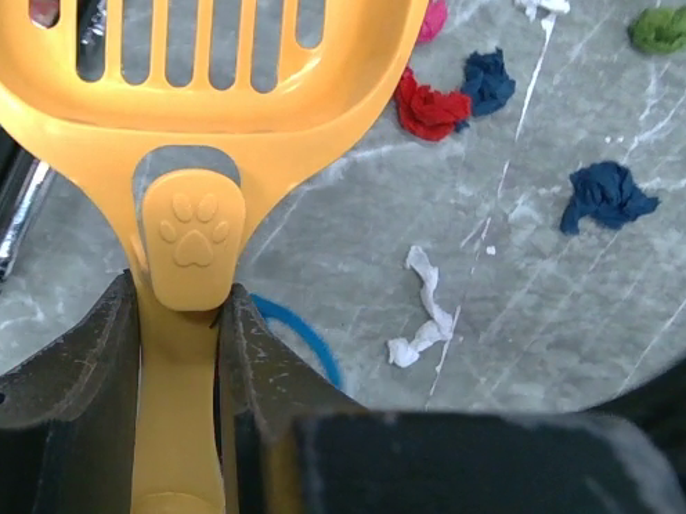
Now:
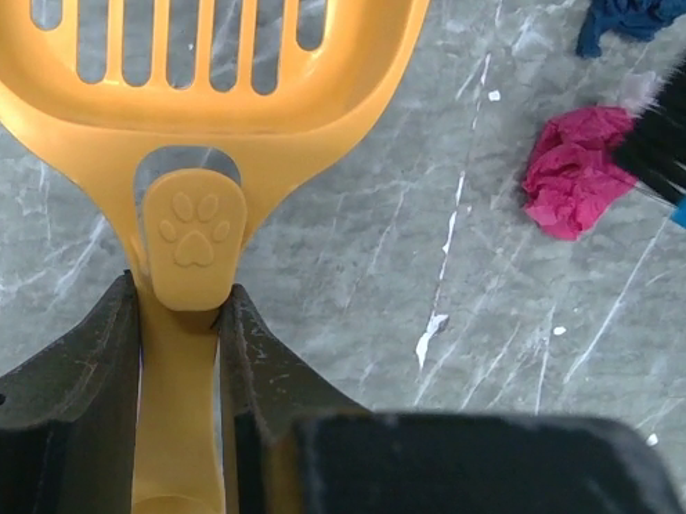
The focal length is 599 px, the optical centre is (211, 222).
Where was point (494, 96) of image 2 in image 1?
[491, 249]
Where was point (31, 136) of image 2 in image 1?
moved
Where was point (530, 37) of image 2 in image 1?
[523, 210]
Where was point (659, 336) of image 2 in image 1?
hidden
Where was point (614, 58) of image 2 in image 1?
[590, 239]
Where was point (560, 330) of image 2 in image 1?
hidden
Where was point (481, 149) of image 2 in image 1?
[476, 291]
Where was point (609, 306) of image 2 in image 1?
hidden
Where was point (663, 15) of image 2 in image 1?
[629, 212]
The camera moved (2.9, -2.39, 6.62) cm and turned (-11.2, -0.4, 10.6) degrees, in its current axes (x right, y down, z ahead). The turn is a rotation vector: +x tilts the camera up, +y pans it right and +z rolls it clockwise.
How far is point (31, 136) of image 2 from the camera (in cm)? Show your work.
In image 1: it moved, so can't triangulate
Depth by eye: about 12.4 cm
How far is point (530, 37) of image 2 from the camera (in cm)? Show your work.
In image 1: (523, 210)
Lens distortion: small
Corrected for the turn = (523, 210) rotated by (11.2, 0.4, -10.6) degrees = (520, 31)
Parallax in x = 520 - 530 = -10 px
Pixels from centre = 520 - 211 = 309 px
Depth = (focal length * move right - pixels from centre * move ahead) / parallax = (599 * 2.9 - 309 * 6.62) / (-10) = (1737.1 - 2045.58) / (-10) = -308.48 / (-10) = 30.8 cm
